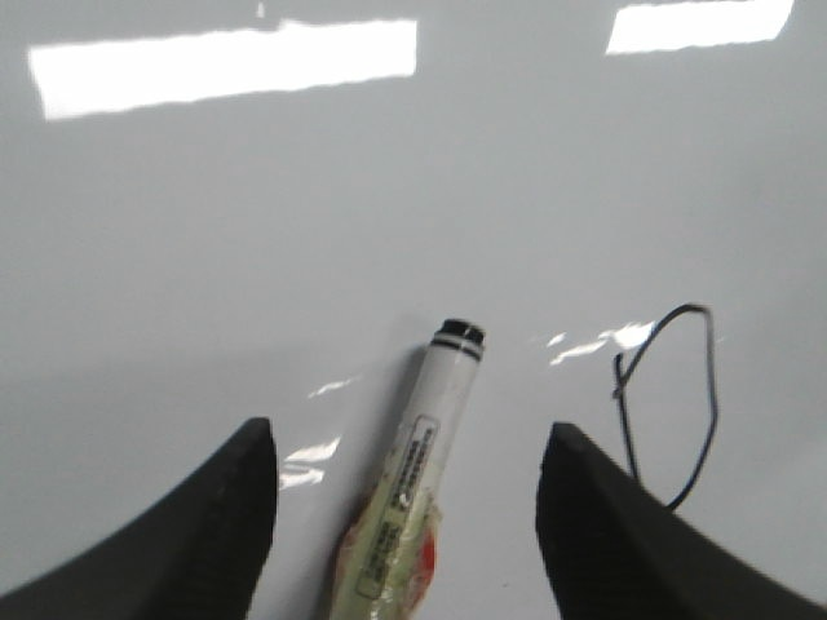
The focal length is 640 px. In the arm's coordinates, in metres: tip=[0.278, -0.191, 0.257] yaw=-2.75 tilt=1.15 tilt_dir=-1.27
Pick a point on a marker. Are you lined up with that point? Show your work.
Marker: at (421, 472)
Where the gripper would land if it went straight down: (350, 587)
Gap right in the picture: about 0.014 m
Gap up in the picture: about 0.024 m
Picture right, in the arm's axes = (cos(yaw), sin(yaw)) = (cos(-2.75), sin(-2.75)) = (-0.924, -0.382)
Picture up, in the arm's axes = (-sin(yaw), cos(yaw)) = (0.382, -0.924)
Move = gap right * picture right + gap up * picture up = 0.014 * (-0.924, -0.382) + 0.024 * (0.382, -0.924) = (-0.004, -0.028) m
Target = tip + move = (0.278, -0.191) + (-0.004, -0.028) = (0.274, -0.219) m
Distance to move = sqrt((-0.004)^2 + (-0.028)^2) = 0.028 m
Lined up (within 0.02 m)? 0.028 >= 0.02, so no
